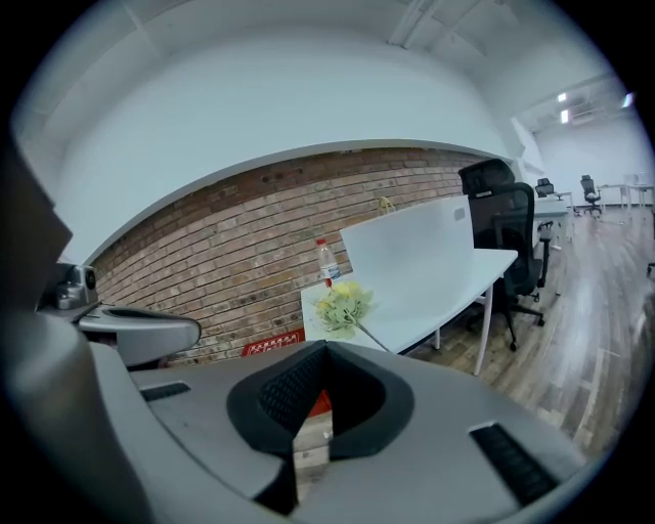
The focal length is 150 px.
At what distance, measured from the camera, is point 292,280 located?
78.6 centimetres

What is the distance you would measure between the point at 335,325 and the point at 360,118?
1.003 metres

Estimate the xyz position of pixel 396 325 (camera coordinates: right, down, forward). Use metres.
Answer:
(0.153, 0.144, 0.306)

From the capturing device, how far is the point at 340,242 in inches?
32.31

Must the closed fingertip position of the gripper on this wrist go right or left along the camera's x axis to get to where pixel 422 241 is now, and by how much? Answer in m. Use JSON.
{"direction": "right", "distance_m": 0.195}

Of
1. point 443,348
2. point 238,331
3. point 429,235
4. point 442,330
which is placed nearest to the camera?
point 429,235

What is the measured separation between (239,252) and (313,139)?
667 millimetres

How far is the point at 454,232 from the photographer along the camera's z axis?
27.5 centimetres

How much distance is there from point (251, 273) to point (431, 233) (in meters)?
0.773

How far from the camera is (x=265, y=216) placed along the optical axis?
740mm

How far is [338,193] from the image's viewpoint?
0.802 m

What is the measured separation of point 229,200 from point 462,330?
5.943 feet

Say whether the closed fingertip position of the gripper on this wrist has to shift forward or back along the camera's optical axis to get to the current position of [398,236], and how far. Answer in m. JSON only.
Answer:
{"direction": "forward", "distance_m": 0.199}

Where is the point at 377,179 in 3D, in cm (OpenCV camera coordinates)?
(30.1, -48.6, 83.9)

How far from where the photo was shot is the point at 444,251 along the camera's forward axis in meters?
0.274

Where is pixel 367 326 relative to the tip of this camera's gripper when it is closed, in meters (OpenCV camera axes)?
(0.102, 0.101, 0.226)

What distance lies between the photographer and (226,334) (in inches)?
28.86

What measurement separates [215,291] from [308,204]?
0.684 meters

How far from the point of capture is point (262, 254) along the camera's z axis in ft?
2.462

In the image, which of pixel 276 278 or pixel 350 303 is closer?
pixel 350 303

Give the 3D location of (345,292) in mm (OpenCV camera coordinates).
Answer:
(47, 81, 385)

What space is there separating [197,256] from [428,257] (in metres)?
0.988

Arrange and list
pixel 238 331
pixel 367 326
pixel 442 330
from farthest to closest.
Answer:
pixel 442 330 > pixel 238 331 > pixel 367 326

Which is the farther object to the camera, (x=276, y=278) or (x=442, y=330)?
(x=442, y=330)

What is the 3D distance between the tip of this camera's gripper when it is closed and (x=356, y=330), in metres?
0.256

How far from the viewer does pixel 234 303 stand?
28.96 inches

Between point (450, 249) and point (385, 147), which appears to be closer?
point (450, 249)
